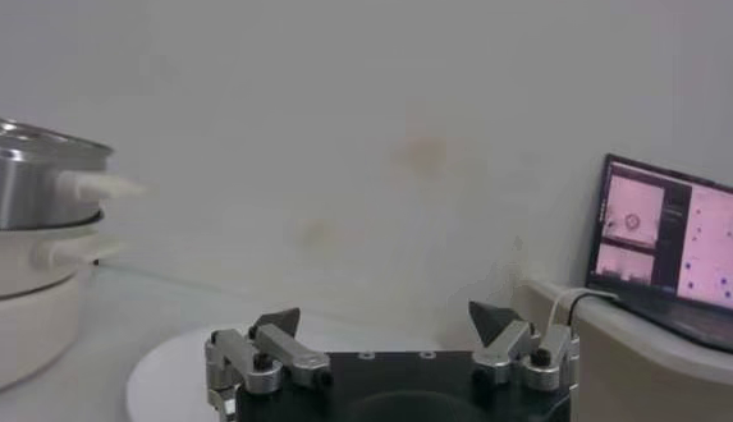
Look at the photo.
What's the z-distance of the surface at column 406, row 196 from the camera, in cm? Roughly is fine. The camera is 77 cm from the surface at column 406, row 196.
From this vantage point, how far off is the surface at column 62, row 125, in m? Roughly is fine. Maybe 0.73 m.
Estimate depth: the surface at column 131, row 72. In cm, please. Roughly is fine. It's roughly 74 cm from the lens.
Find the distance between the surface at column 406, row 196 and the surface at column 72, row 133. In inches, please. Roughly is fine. 24 in or so.
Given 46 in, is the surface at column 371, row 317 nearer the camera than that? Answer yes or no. yes
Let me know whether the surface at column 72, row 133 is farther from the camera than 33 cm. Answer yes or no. yes
